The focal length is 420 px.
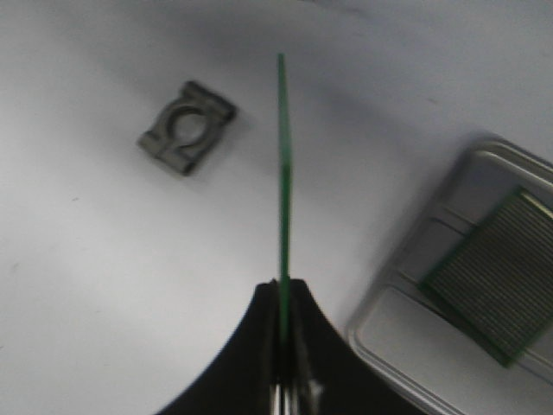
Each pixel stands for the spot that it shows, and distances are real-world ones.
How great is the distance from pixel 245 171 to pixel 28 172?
0.14 m

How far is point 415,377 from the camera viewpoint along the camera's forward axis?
20.8cm

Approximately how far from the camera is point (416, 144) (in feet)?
0.76

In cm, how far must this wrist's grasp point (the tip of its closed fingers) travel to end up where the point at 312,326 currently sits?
3.0

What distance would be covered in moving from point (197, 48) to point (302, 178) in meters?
0.11

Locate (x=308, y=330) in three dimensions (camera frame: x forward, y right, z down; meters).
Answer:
(0.086, 0.006, 0.027)

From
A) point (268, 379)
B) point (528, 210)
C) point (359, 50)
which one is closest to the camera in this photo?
point (268, 379)

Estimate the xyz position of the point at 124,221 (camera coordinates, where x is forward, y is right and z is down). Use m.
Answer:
(0.249, -0.091, 0.014)

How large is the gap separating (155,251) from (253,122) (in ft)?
0.31

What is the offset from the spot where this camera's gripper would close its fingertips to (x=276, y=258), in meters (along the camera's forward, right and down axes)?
(0.114, -0.002, 0.001)

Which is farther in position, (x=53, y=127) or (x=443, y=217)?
(x=53, y=127)

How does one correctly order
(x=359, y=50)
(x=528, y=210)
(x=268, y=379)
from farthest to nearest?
(x=359, y=50), (x=528, y=210), (x=268, y=379)

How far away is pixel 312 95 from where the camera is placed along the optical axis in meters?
0.25

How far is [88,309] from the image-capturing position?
24.1 centimetres

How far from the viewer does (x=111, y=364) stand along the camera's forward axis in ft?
0.76

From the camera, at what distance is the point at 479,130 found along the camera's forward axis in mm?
229

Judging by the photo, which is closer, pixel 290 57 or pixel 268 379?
pixel 268 379

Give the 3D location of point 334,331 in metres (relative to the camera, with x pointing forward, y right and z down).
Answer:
(0.088, 0.011, 0.027)

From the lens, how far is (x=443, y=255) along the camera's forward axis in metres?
0.22

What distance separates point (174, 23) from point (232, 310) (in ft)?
0.60

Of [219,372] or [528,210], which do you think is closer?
[219,372]

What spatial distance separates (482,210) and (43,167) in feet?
0.84

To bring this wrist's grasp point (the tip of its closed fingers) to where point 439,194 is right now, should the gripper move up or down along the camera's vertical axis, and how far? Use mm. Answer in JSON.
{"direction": "up", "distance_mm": 34}

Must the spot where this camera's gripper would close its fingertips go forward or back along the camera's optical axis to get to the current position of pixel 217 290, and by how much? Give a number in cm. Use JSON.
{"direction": "forward", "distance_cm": 11.4}

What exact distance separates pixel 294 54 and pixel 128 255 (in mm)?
153

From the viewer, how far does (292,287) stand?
109 millimetres

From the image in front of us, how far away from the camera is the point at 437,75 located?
0.787 feet
